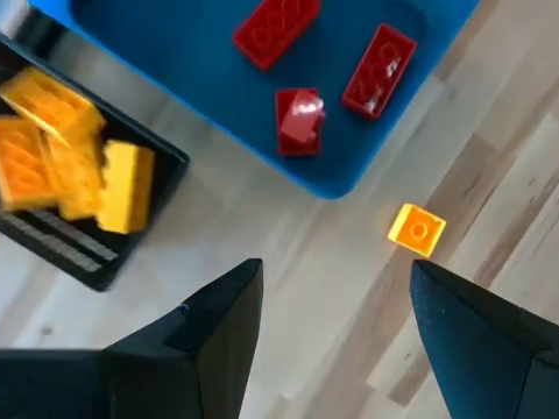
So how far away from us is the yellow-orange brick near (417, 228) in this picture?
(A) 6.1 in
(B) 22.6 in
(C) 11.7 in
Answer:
(C)
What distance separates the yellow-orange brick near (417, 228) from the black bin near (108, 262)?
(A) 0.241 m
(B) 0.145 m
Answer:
(A)
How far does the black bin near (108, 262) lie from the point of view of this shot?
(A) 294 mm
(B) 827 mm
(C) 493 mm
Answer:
(A)
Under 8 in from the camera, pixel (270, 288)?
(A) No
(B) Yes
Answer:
(A)
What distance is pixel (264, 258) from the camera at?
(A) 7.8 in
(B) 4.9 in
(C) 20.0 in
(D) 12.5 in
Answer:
(D)
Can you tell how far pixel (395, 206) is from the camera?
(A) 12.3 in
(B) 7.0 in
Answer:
(A)
